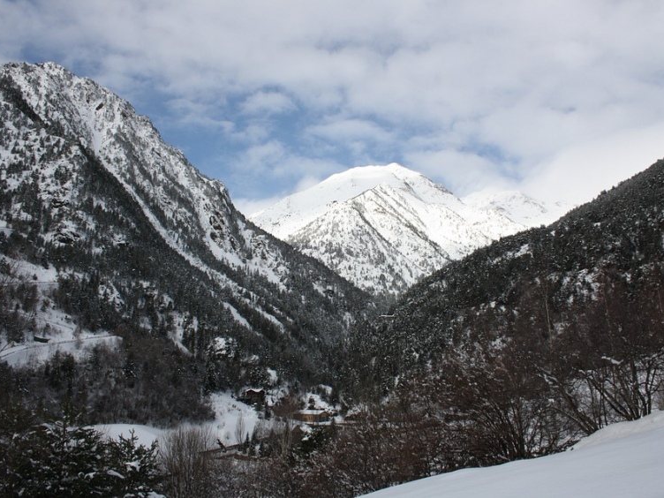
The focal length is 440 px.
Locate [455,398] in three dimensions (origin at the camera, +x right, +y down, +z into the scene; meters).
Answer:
(5.29, 6.41, 18.58)

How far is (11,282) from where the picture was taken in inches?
588

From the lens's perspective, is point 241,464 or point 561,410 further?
point 241,464

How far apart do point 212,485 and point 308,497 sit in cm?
1484

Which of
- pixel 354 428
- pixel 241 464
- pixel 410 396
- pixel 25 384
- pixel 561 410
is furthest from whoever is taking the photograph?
pixel 25 384

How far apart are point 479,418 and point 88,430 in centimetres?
2026

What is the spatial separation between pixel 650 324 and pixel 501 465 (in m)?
12.3

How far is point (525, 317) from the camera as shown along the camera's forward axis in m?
46.1

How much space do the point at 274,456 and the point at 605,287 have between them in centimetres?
3863

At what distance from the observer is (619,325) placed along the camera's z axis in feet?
64.8

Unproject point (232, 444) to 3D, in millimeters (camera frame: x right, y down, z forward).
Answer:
(-17213, 33976, 76022)

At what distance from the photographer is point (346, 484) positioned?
24.8 metres

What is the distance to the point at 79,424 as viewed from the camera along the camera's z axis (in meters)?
24.9

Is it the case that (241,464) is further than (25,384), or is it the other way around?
(25,384)

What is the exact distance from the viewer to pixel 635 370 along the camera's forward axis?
1721 cm

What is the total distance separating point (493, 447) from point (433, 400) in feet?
10.4

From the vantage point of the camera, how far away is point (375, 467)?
22757mm

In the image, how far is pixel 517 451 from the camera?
17332mm

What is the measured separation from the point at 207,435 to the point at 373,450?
44.5m

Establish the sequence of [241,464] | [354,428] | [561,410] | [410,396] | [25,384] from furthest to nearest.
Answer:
1. [25,384]
2. [241,464]
3. [354,428]
4. [410,396]
5. [561,410]

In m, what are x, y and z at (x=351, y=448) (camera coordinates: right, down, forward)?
(1.13, 11.26, 24.51)

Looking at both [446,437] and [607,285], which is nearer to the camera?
[446,437]

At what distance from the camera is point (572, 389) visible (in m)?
17.7
